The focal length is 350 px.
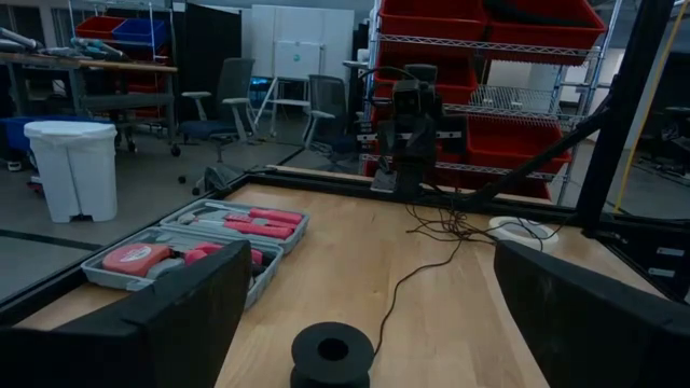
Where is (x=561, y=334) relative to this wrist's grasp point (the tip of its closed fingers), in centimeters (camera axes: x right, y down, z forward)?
(4.0, 1.3, -2.9)

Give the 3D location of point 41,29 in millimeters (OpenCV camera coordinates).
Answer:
(-3852, -2110, 4357)

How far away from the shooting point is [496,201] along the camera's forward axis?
0.787 meters

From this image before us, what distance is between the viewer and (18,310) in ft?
1.127

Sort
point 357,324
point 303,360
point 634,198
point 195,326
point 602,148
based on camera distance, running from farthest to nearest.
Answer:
point 634,198, point 602,148, point 357,324, point 303,360, point 195,326

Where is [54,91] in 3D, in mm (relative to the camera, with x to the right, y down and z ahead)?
(-2742, -993, 3231)

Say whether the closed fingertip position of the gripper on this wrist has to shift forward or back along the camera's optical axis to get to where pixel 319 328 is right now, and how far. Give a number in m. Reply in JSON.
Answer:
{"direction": "forward", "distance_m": 0.214}

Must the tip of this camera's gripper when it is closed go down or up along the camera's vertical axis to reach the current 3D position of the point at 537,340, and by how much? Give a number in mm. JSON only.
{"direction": "down", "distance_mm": 18}

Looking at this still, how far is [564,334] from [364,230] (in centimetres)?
55.7

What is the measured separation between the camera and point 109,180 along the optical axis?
2.368 m

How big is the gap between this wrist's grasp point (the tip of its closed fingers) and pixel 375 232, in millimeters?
523

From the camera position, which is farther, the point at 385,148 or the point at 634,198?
the point at 634,198

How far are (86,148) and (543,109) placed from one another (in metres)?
2.954

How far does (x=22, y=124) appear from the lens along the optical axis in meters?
2.785

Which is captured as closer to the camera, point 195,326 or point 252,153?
point 195,326

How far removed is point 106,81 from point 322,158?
2.307 metres

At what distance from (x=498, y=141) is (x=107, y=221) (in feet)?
8.669

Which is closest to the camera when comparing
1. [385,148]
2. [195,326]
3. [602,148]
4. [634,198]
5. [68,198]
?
[195,326]

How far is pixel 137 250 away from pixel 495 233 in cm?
56.5

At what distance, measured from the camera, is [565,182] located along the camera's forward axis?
184.7 cm

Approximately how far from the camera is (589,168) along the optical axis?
0.708 metres

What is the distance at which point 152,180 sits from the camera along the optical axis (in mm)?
3248

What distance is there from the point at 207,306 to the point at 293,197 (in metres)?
0.696

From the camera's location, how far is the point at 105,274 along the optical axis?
1.281 feet

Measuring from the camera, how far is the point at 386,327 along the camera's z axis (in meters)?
0.385

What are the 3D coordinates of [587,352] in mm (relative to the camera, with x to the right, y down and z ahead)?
(51, 33, 74)

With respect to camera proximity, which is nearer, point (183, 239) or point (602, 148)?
point (183, 239)
